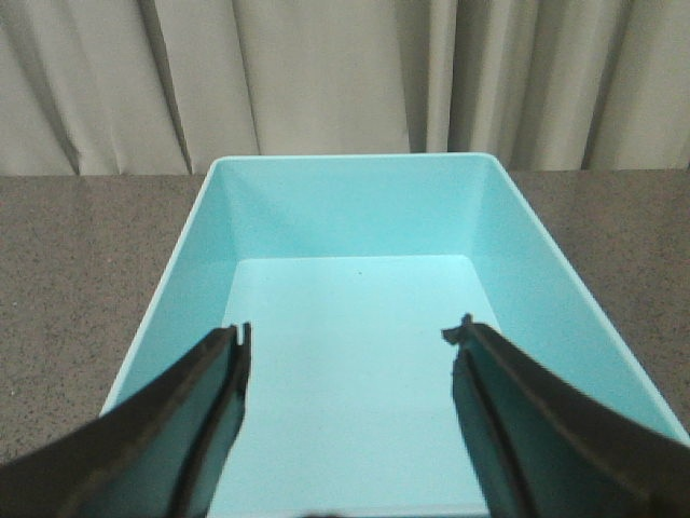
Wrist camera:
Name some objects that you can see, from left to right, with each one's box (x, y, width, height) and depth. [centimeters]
1. beige curtain: [0, 0, 690, 175]; 60.8 cm
2. light blue plastic bin: [105, 153, 583, 365]; 47.9 cm

